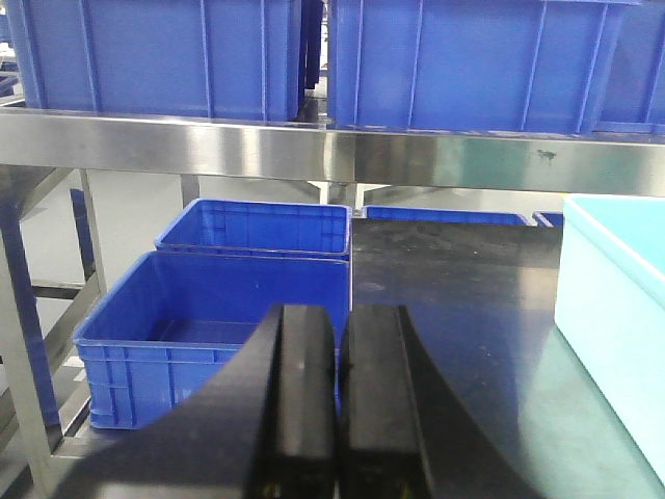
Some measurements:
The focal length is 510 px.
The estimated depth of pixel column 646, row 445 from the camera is 29.3 centimeters.
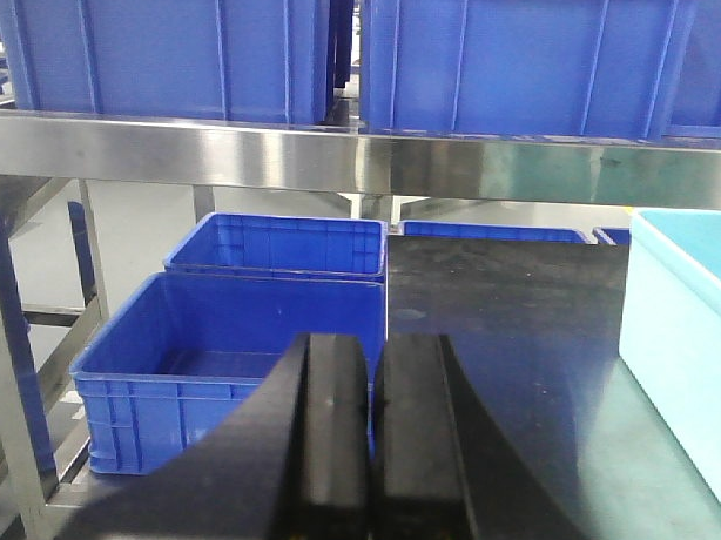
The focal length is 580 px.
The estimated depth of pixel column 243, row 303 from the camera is 118.9 centimeters.
